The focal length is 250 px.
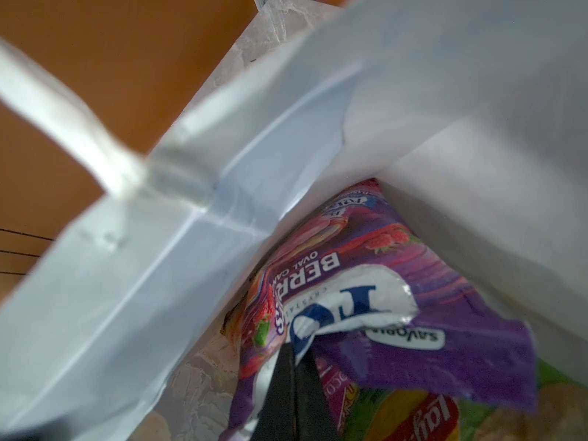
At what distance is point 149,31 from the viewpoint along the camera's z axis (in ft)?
1.329

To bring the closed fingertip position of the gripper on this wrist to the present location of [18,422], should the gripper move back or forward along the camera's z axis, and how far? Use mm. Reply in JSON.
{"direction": "back", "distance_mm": 46}

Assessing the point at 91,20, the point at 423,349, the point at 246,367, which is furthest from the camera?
the point at 91,20

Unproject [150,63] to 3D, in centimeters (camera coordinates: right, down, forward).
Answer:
(-25.0, -25.8, 42.8)

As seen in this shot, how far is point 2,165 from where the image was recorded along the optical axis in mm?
348

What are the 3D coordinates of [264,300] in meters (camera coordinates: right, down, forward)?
(-0.014, 0.035, 0.117)

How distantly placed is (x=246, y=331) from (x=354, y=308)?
0.187 ft

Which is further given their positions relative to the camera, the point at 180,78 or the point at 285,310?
the point at 180,78

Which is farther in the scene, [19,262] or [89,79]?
[19,262]

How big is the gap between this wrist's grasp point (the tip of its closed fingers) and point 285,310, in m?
0.015

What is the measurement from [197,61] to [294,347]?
558 mm

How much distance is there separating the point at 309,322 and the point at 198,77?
21.80 inches

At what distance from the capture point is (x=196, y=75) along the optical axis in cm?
49.5

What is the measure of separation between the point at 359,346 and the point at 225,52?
600 millimetres

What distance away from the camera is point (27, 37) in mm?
311

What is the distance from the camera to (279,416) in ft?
0.206

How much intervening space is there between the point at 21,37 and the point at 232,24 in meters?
0.337

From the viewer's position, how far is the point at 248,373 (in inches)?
4.16

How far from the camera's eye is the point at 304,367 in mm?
79

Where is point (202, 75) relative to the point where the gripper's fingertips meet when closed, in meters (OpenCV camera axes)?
(-0.188, -0.330, 0.410)

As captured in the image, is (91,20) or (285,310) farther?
(91,20)

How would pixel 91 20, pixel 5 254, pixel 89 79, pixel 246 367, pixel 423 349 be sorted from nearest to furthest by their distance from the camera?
1. pixel 423 349
2. pixel 246 367
3. pixel 91 20
4. pixel 89 79
5. pixel 5 254

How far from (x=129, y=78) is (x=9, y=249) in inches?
12.76

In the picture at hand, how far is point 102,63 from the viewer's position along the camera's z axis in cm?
37.9

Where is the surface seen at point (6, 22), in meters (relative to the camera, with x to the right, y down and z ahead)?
(-0.346, -0.224, 0.293)

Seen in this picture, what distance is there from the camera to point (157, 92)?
0.457m

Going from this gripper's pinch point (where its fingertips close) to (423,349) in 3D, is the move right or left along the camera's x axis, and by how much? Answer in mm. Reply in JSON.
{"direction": "right", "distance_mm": 43}
